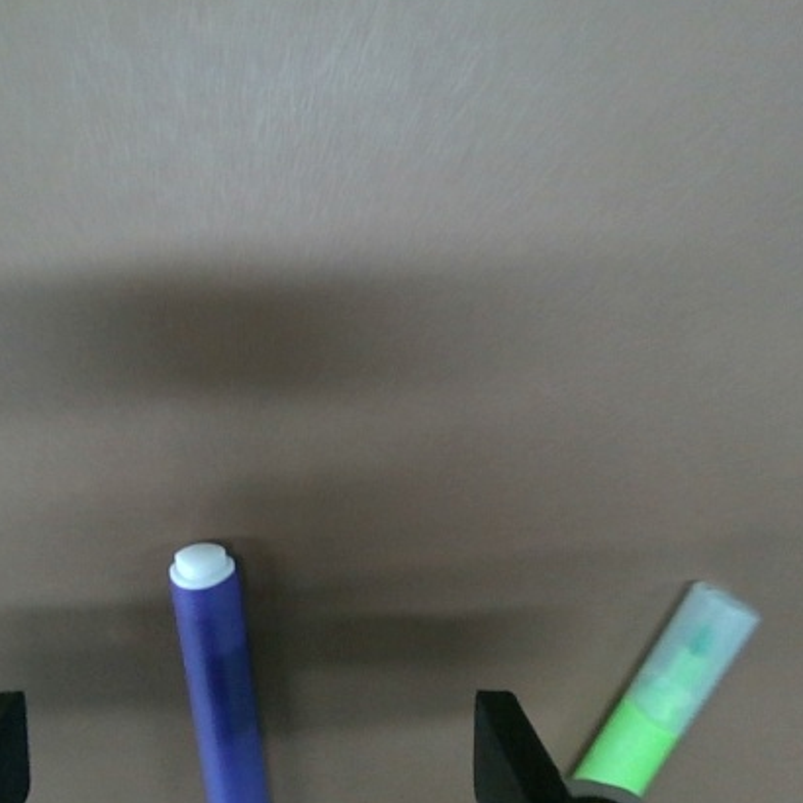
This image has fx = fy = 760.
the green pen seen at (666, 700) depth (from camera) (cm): 18.9
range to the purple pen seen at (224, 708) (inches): 7.3
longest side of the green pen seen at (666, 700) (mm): 58
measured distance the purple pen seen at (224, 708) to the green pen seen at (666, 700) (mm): 111
